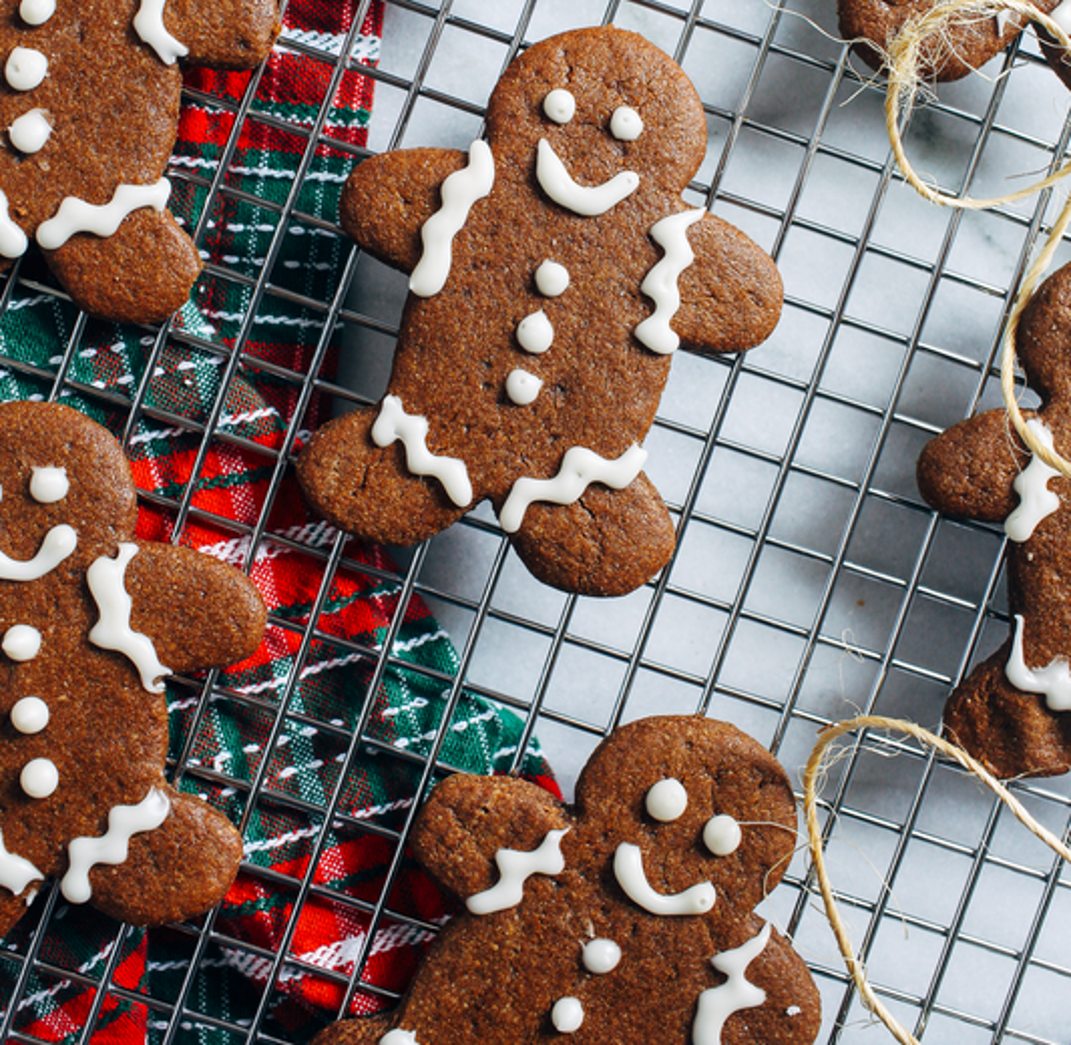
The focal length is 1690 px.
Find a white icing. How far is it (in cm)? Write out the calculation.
Pixel: (451, 220)
Edge pixels: (418, 296), (485, 141)
Size in the image = √((485 − 418)² + (296 − 141)²) = 169 px
Physical size ≈ 2.8 cm
Depth = focal length × physical size / size in the image = 1690 × 2.8 / 169 = 28.0 cm
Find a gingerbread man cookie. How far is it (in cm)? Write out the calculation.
Pixel: (543, 316)
Edge pixels: (447, 525), (631, 35)
Size in the image = √((631 − 447)² + (525 − 35)²) = 523 px
Physical size ≈ 8.7 cm
Depth = focal length × physical size / size in the image = 1690 × 8.7 / 523 = 28.1 cm
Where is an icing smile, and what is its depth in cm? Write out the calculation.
Pixel: (577, 191)
Edge pixels: (537, 169), (627, 197)
Size in the image = √((627 − 537)² + (197 − 169)²) = 94 px
Physical size ≈ 1.6 cm
Depth = focal length × physical size / size in the image = 1690 × 1.6 / 94 = 28.8 cm
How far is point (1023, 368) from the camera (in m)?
0.286
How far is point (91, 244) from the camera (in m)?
0.280
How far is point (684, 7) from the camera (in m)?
0.304
